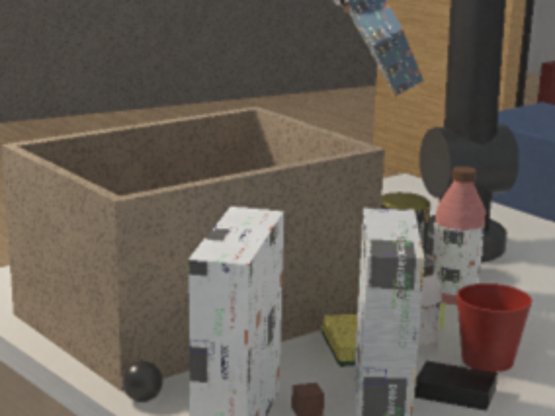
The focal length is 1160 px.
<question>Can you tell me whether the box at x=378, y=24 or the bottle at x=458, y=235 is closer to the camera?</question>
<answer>The bottle.</answer>
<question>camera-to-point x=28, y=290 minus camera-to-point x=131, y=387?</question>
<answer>0.6 ft.</answer>
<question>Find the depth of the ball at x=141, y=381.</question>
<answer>4.0 ft.</answer>
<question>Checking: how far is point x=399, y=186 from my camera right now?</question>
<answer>6.7 ft.</answer>
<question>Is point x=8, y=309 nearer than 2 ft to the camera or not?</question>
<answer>No.</answer>
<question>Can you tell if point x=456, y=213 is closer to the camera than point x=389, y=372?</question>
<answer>No.</answer>
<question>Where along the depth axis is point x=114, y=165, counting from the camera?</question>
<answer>4.9 ft.</answer>
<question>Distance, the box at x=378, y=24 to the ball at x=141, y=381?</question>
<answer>2.9 ft.</answer>
